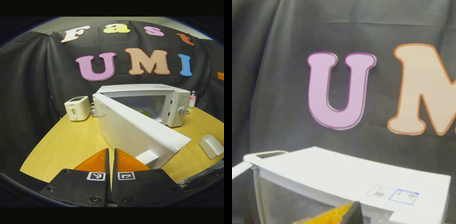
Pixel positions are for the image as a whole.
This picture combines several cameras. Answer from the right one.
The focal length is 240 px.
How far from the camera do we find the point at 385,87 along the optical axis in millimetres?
737

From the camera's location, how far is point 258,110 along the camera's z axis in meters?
0.993

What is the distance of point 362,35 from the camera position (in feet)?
2.548

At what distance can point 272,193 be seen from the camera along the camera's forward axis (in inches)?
20.53

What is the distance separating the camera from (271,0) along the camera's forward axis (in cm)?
97.7

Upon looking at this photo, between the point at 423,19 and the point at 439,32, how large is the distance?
0.076 metres

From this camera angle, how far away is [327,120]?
840 millimetres

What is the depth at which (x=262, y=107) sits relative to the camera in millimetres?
991

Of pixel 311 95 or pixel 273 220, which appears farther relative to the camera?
pixel 311 95

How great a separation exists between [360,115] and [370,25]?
0.348m

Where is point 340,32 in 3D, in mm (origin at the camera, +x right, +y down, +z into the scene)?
(-26, -320, 824)

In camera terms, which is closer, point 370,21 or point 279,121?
point 370,21

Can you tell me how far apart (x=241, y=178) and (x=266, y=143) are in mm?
536

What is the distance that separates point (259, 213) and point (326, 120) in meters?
0.443

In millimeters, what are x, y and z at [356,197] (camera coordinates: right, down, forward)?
(13, 168, 392)

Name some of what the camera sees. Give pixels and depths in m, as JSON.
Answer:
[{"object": "microwave", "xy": [362, 185], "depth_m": 0.455}]

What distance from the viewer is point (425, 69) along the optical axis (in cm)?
66.8

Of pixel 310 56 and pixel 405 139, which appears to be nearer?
pixel 405 139
